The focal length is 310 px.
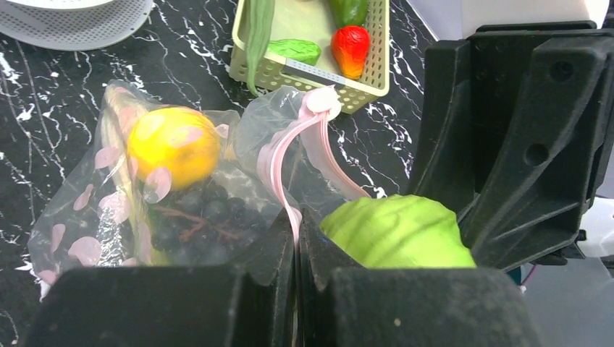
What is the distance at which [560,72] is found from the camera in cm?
11.8

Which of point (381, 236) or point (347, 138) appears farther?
point (347, 138)

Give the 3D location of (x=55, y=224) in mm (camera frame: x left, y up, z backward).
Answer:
(237, -46, -298)

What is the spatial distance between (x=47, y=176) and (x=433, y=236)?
36.8cm

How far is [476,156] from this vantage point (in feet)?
0.608

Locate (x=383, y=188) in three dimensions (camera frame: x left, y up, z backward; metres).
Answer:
(-0.123, -0.018, -0.472)

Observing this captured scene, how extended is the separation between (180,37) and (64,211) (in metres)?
0.257

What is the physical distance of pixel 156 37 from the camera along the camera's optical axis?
15.80 inches

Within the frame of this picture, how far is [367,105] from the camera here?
0.504 m

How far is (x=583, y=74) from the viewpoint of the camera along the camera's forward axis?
0.112 meters

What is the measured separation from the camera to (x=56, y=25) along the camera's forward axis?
354 mm

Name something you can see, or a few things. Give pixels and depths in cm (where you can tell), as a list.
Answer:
- cucumber [349,10]
- yellow-green lattice basket [319,74]: 37.6 cm
- long pale-green stalk [258,36]: 32.4 cm
- pink zipper [279,163]
- clear zip-top bag [109,210]

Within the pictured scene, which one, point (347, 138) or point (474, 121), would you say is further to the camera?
point (347, 138)

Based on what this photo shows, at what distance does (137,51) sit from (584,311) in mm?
847

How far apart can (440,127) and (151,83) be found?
34.9 centimetres

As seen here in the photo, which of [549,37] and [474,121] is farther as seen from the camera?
[474,121]

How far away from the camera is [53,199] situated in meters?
0.312

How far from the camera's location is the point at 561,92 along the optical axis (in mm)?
118
